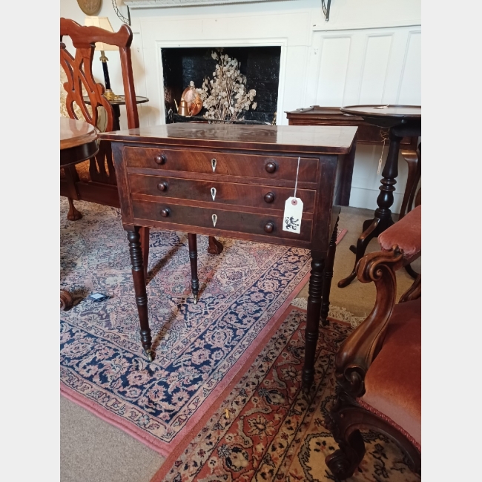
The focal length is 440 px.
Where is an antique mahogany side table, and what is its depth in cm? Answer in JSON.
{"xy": [233, 194], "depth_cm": 106.0}
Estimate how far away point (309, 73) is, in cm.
250.3
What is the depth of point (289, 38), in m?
2.478
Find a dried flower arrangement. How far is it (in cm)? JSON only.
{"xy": [225, 90], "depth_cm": 299.8}
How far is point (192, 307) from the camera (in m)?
1.587
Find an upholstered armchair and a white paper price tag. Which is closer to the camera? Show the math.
Upholstered armchair: pixel (383, 357), depth ≈ 83.7 cm
White paper price tag: pixel (293, 215), depth ≈ 102.7 cm
Depths: 83.7 < 102.7
Answer: upholstered armchair
